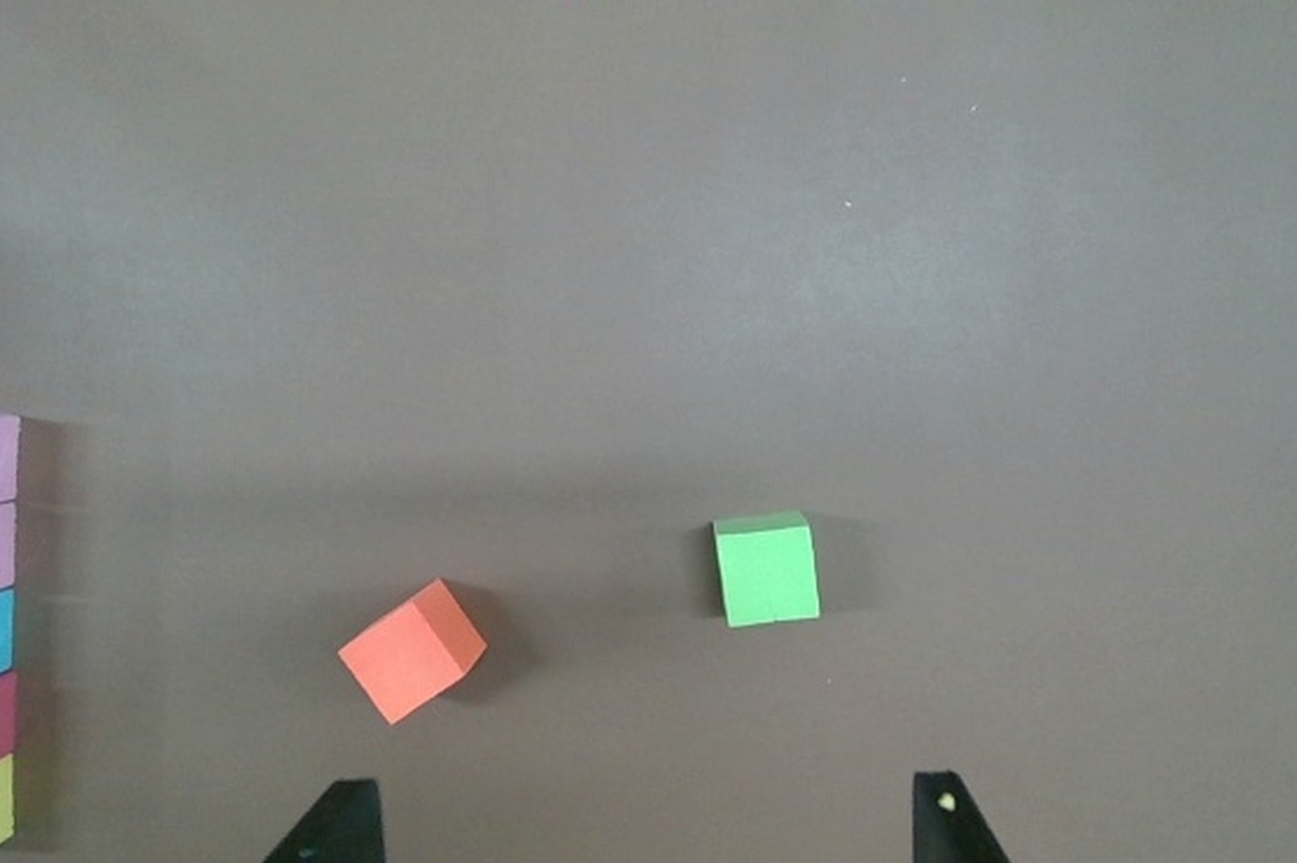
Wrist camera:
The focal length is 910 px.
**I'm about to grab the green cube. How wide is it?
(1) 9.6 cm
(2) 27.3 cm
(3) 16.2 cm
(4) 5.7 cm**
(4) 5.7 cm

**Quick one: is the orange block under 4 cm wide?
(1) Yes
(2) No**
(2) No

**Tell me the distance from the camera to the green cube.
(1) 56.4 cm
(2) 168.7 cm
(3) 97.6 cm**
(1) 56.4 cm

